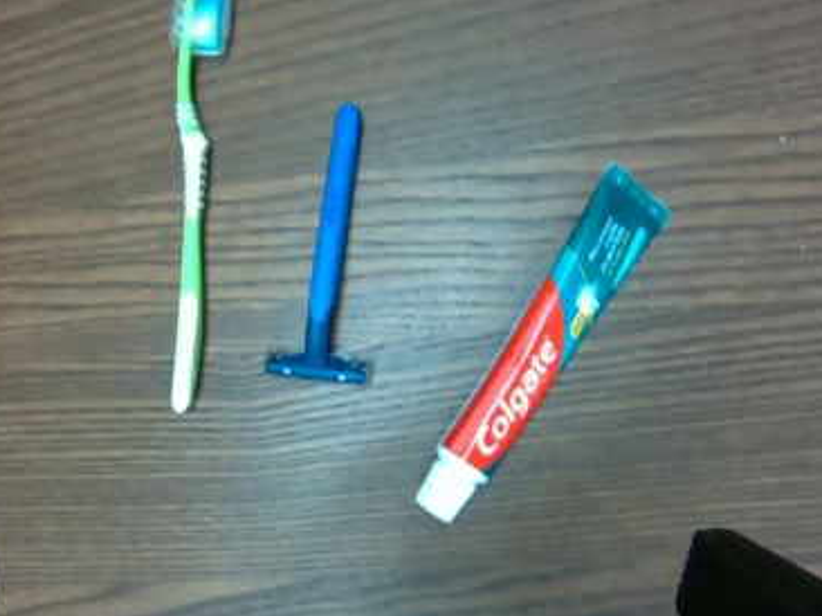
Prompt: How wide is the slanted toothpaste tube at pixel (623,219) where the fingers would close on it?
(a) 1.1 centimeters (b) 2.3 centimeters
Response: b

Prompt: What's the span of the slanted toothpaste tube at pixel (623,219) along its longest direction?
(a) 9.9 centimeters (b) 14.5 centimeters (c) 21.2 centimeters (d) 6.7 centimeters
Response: b

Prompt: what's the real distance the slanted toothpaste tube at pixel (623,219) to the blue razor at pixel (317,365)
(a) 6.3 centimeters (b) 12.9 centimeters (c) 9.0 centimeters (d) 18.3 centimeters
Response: b

